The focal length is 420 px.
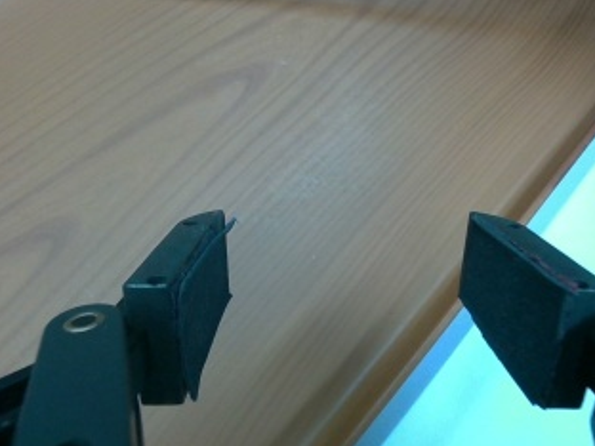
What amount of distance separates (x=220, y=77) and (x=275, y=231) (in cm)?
7.7

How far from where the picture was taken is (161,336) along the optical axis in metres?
0.071

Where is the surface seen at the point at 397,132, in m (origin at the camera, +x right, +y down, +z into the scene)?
(0.040, -0.036, 0.166)

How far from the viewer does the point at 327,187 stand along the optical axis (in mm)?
158

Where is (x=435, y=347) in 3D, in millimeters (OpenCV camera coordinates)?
(45, 41, 134)

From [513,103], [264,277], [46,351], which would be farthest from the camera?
[513,103]

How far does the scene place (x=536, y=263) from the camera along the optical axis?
75 millimetres

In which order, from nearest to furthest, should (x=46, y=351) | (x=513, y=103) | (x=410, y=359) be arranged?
1. (x=46, y=351)
2. (x=410, y=359)
3. (x=513, y=103)

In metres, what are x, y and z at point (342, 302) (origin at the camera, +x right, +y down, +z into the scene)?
(0.015, 0.027, 0.140)

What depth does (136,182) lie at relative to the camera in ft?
0.533

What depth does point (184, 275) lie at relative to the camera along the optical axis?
7.4cm

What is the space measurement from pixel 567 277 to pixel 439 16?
160mm

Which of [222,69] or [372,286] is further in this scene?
[222,69]

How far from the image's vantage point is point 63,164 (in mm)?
167

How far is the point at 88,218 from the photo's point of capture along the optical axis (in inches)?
6.20

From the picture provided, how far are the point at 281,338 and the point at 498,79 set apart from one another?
14.0 centimetres

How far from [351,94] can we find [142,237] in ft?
0.335

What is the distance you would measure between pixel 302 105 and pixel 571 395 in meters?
0.137

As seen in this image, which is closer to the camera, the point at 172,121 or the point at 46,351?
the point at 46,351

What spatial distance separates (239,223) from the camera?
0.504ft

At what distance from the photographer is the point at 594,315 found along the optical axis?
67mm

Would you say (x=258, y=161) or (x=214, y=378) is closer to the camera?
(x=214, y=378)

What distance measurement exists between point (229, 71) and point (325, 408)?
14.1 cm
